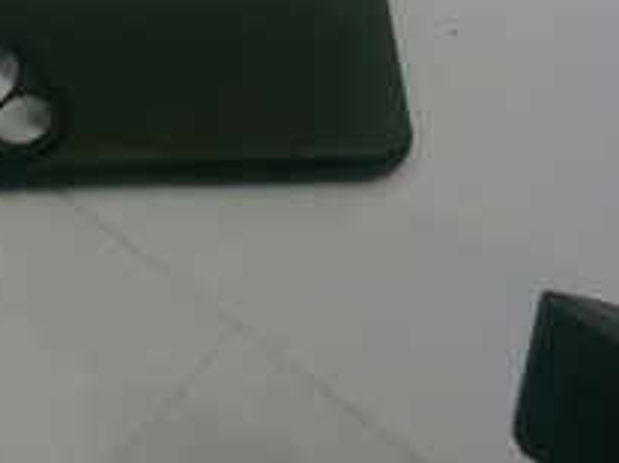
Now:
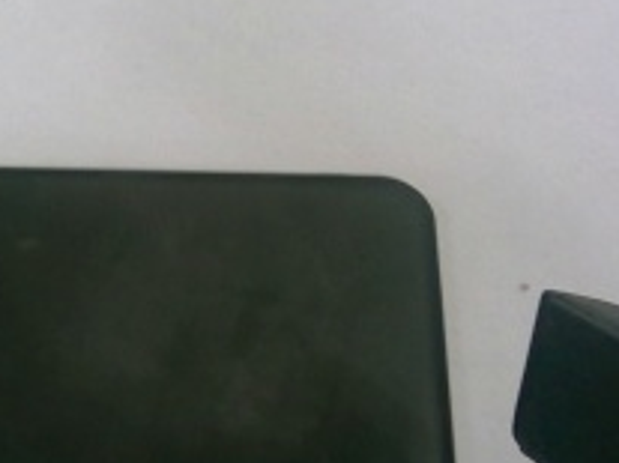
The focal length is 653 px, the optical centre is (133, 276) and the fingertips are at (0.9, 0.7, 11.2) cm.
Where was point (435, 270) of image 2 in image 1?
[387, 16]
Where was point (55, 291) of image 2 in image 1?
[123, 45]
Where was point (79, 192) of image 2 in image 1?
out of view
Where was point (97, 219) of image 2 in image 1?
[148, 3]
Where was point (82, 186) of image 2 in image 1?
out of view
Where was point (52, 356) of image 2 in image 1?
[124, 81]
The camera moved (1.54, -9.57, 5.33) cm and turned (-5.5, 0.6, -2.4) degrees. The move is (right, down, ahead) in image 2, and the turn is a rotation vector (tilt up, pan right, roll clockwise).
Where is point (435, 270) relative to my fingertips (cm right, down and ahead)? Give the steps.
Match in image 1: (387, 16)
Lens distortion: small
With the camera's turn undone = (387, 16) rotated by (5.5, -0.6, 2.4) degrees = (402, -47)
Shift in y = -47 - 270 = -317 px
Pixels from centre = -47 - 276 = -323 px
Depth = (focal length * move down - pixels from centre * move ahead) / shift = (653 * (-9.57) - (-323) * 5.33) / (-317) = (-6249.21 - (-1721.59)) / (-317) = -4527.62 / (-317) = 14.3 cm
Right of the camera = (x - centre x) * depth / focal length = (435 - 133) * 14.3 / 653 = 6.6 cm
Down from the camera = (y - centre y) * depth / focal length = (270 - 276) * 14.3 / 653 = -0.1 cm
Offset = (right, down, depth) - fingertips = (6.6, -0.1, 14.3) - (0.9, 0.7, 11.2) = (5.7, -0.8, 3.1) cm
Between the fingers? no
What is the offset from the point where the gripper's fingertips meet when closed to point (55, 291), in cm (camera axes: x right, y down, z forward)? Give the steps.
Match in image 1: (123, 45)
Lens distortion: small
With the camera's turn undone = (123, 45) rotated by (5.5, -0.6, 2.4) degrees = (127, -29)
Shift in y = -29 - 291 = -320 px
Pixels from centre = -29 - 276 = -305 px
Depth = (focal length * move down - pixels from centre * move ahead) / shift = (653 * (-9.57) - (-305) * 5.33) / (-320) = (-6249.21 - (-1625.65)) / (-320) = -4623.56 / (-320) = 14.4 cm
Right of the camera = (x - centre x) * depth / focal length = (55 - 133) * 14.4 / 653 = -1.7 cm
Down from the camera = (y - centre y) * depth / focal length = (291 - 276) * 14.4 / 653 = 0.3 cm
Offset = (right, down, depth) - fingertips = (-1.7, 0.3, 14.4) - (0.9, 0.7, 11.2) = (-2.6, -0.4, 3.2) cm
Between the fingers? no
